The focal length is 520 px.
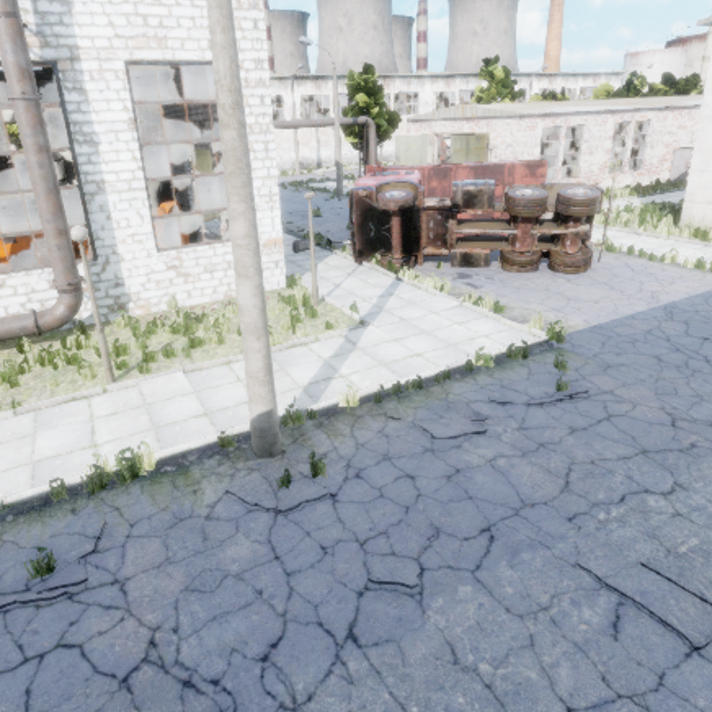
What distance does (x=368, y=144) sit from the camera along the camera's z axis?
135 ft

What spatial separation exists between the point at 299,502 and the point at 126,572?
2.39 m

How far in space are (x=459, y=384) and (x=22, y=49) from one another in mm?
12082

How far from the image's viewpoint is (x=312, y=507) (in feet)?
25.3

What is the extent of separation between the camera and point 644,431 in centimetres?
926

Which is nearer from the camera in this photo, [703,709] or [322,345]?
[703,709]

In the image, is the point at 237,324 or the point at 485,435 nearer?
the point at 485,435

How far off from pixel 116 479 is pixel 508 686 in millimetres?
6025

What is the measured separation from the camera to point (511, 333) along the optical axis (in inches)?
523

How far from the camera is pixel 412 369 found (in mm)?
11616

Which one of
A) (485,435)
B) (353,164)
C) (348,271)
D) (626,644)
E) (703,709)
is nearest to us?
(703,709)

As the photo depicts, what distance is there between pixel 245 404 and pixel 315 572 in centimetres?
449

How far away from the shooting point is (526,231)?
17.7 meters

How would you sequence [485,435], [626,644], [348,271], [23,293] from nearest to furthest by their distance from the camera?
1. [626,644]
2. [485,435]
3. [23,293]
4. [348,271]

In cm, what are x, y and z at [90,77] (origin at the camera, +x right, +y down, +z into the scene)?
(-682, -716, 1259)

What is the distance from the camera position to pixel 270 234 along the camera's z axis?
54.2ft

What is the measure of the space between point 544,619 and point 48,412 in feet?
31.0

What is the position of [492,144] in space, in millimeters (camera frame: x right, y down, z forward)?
(7825, -12311, 29739)

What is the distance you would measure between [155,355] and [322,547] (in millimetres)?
7699

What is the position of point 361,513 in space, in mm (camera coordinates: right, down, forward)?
(59, 2193, 7584)

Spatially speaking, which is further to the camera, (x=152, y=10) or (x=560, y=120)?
(x=560, y=120)

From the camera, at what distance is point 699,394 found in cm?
1035

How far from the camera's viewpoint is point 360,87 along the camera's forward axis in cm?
4097
